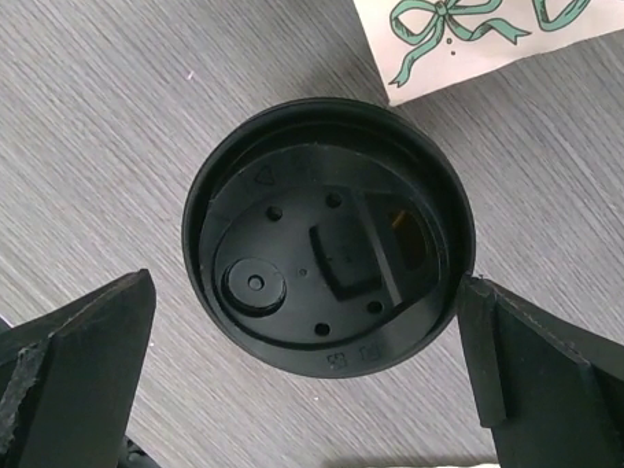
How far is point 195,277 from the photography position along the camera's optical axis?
0.557ft

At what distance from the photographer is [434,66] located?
13.1 cm

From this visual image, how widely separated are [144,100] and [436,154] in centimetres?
15.1

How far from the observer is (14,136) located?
26.0 cm

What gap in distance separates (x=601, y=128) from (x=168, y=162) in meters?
0.20

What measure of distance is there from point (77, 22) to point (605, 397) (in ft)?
0.81

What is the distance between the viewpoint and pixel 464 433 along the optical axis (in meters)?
0.29

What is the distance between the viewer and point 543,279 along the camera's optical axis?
25.3 cm

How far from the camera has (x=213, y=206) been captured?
0.15m

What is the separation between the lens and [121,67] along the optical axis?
0.24 m

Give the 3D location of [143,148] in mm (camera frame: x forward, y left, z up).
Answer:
(254, 80, 40)

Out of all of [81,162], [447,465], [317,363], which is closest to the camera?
[317,363]

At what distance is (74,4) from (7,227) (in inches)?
4.67

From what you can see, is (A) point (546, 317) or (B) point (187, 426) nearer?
(A) point (546, 317)

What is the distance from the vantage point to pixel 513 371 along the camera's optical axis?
11.4 centimetres

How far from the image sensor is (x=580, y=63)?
219 mm

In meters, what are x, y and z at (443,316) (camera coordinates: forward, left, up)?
(0.163, -0.040, -0.025)

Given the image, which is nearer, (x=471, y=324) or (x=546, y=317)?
(x=546, y=317)

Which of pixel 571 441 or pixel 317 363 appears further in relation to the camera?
pixel 317 363

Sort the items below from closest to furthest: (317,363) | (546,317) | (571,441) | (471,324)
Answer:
(571,441) → (546,317) → (471,324) → (317,363)

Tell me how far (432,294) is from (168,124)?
153 millimetres

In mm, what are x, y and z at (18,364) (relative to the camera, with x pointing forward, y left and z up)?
(84, 46, -20)

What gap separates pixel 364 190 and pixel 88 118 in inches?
6.52
